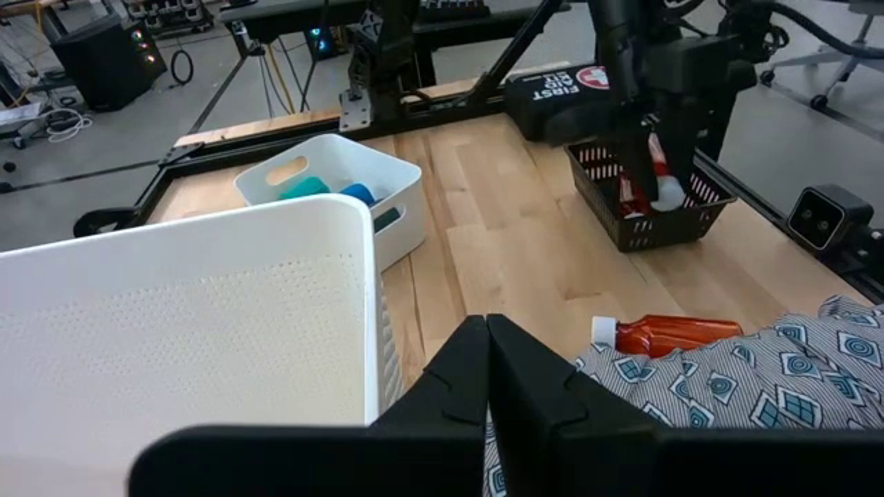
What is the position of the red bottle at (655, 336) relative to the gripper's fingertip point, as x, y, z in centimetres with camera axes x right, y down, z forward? (14.8, 4.4, 22.7)
